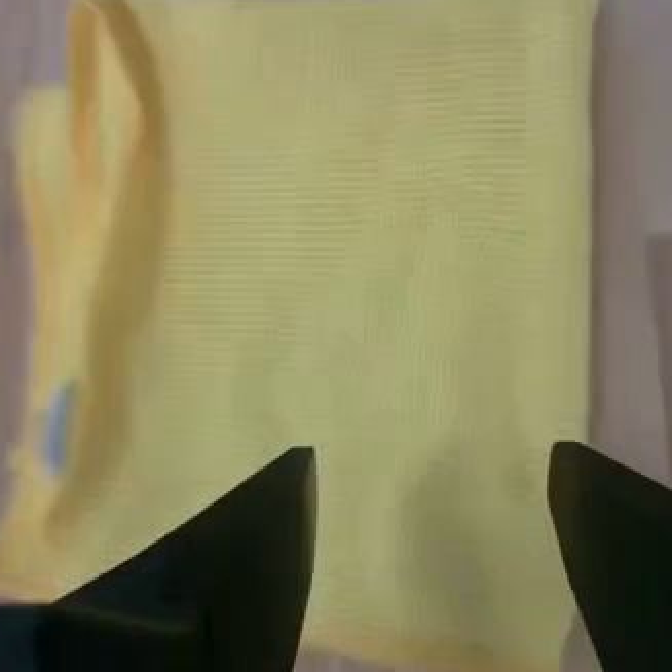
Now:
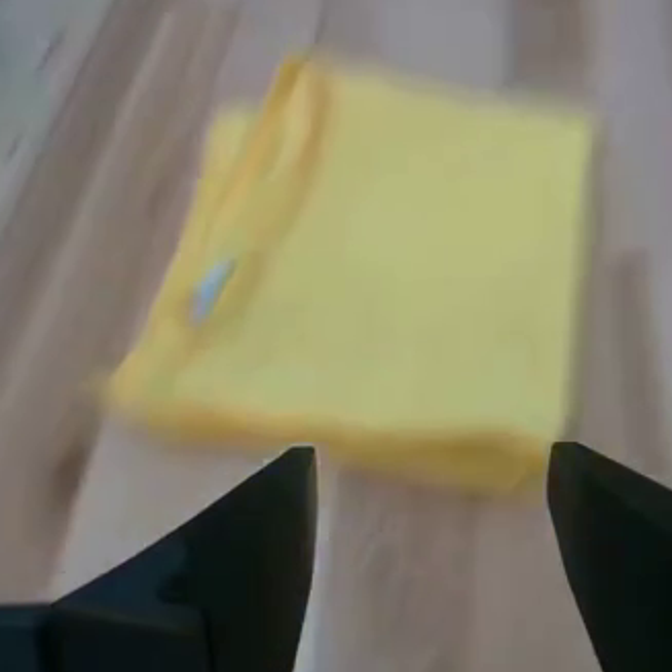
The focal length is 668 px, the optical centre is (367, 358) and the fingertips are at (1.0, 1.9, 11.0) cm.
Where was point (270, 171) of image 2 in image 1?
[99, 201]
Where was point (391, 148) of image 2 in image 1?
[263, 119]
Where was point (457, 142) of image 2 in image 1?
[360, 83]
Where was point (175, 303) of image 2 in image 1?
[37, 441]
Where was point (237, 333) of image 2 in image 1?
[114, 493]
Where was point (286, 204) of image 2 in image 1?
[133, 258]
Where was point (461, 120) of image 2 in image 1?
[360, 37]
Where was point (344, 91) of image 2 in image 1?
[177, 30]
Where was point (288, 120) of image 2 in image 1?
[104, 105]
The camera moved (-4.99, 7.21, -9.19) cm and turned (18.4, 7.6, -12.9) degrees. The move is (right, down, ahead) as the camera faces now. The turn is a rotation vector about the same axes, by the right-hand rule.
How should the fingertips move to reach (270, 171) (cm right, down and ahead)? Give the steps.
Match in image 1: (99, 201)
Lens distortion: small
Corrected for the turn = (99, 201) rotated by (-18.4, -7.6, 12.9) degrees = (22, 347)
Disparity in x = 22 − 270 = -248 px
Pixels from centre = 22 − 367 = -345 px
Depth = (focal length × move right − pixels from centre × move ahead) / disparity = (668 × (-4.99) − (-345) × (-9.19)) / (-248) = (-3333.32 − 3170.55) / (-248) = -6503.87 / (-248) = 26.2 cm
Right of the camera = (x − centre x) × depth / focal length = (270 − 367) × 26.2 / 668 = -3.8 cm
Down from the camera = (y − centre y) × depth / focal length = (171 − 358) × 26.2 / 668 = -7.3 cm
From the fingertips = (right, down, depth) − fingertips = (-3.8, -7.3, 26.2) − (1.0, 1.9, 11.0) = (-4.8, -9.2, 15.2) cm
Between the fingers? no
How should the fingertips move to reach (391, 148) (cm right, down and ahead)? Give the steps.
Match in image 1: (263, 119)
Lens distortion: small
Corrected for the turn = (263, 119) rotated by (-18.4, -7.6, 12.9) degrees = (211, 313)
Disparity in x = 211 − 391 = -180 px
Pixels from centre = 211 − 367 = -156 px
Depth = (focal length × move right − pixels from centre × move ahead) / disparity = (668 × (-4.99) − (-156) × (-9.19)) / (-180) = (-3333.32 − 1433.64) / (-180) = -4766.96 / (-180) = 26.5 cm
Right of the camera = (x − centre x) × depth / focal length = (391 − 367) × 26.5 / 668 = 1.0 cm
Down from the camera = (y − centre y) × depth / focal length = (148 − 358) × 26.5 / 668 = -8.3 cm
From the fingertips = (right, down, depth) − fingertips = (1.0, -8.3, 26.5) − (1.0, 1.9, 11.0) = (0.0, -10.2, 15.5) cm
Between the fingers? no
